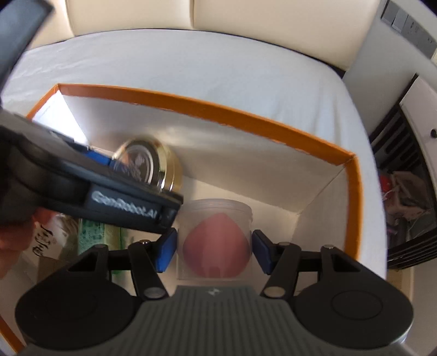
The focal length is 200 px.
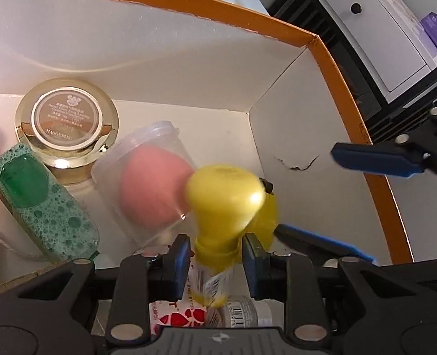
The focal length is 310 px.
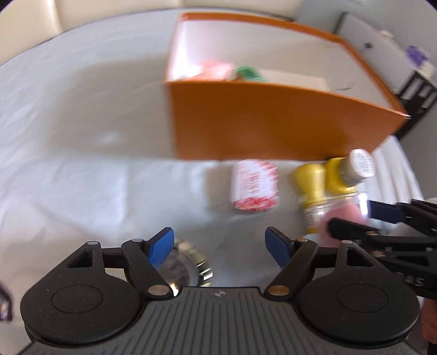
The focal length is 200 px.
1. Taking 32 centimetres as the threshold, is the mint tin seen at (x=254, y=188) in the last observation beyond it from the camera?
no
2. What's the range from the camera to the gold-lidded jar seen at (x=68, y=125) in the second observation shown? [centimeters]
18.8 centimetres
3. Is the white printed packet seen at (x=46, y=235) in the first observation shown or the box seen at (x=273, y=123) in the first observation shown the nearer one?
the box
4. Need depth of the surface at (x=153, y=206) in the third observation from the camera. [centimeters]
21.1 centimetres
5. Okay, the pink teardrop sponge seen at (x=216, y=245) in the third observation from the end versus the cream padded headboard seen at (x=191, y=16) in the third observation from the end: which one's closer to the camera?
the pink teardrop sponge
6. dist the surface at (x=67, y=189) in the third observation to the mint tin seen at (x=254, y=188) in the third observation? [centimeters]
22.7 centimetres
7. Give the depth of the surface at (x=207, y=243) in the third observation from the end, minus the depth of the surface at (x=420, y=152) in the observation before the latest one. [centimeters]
-2.3 centimetres
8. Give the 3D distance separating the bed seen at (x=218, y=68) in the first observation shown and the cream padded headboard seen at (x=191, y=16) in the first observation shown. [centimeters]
24.7 centimetres
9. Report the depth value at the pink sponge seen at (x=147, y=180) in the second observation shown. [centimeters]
17.3 centimetres
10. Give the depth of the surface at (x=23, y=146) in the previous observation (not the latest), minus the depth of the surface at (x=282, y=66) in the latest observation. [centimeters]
-18.4 centimetres
